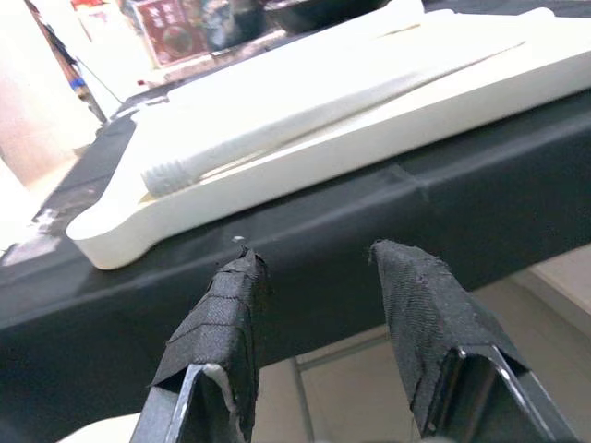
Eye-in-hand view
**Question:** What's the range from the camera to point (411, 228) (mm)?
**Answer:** 272 mm

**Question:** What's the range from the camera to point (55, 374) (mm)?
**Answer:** 285 mm

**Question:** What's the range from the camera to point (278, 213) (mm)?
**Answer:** 289 mm

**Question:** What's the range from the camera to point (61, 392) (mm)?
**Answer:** 292 mm

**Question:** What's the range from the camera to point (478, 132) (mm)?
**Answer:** 305 mm

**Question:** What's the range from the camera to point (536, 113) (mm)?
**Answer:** 306 mm

